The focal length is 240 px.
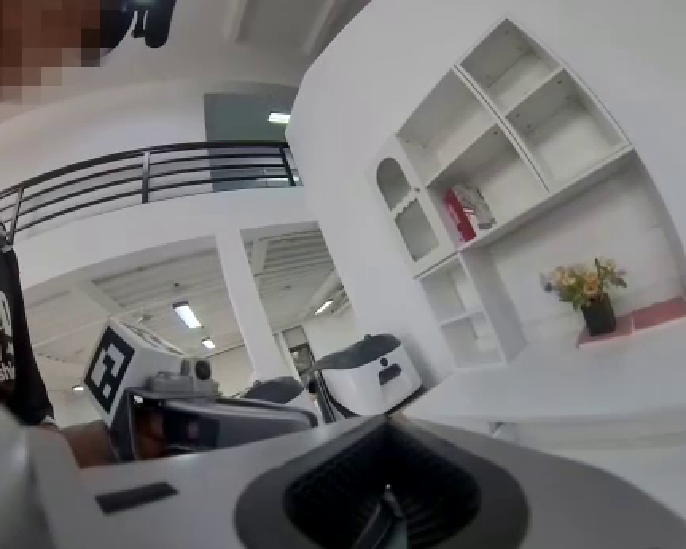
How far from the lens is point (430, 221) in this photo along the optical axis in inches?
38.45

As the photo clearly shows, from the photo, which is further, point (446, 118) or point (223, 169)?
point (223, 169)

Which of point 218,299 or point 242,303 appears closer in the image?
point 242,303

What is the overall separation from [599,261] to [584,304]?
0.161 meters

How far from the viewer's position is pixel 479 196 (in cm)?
97.0

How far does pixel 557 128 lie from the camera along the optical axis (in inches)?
25.00

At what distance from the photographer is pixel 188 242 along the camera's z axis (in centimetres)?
197.1

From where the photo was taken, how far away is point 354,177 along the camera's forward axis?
1807 millimetres

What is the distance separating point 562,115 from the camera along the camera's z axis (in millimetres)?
605

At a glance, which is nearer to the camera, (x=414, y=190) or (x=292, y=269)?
(x=414, y=190)

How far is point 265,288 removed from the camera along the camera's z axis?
4.062m

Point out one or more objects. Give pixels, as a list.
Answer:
- open drawer (659, 455)

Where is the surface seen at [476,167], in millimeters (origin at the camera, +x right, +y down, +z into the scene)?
(570, -494, 928)

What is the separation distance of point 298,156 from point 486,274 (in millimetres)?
2400

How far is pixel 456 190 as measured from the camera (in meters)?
0.924

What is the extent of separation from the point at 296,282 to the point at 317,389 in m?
3.002

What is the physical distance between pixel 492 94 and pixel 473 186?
0.432 meters

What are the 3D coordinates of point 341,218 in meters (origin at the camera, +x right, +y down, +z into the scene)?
(-0.021, -0.474, 2.066)
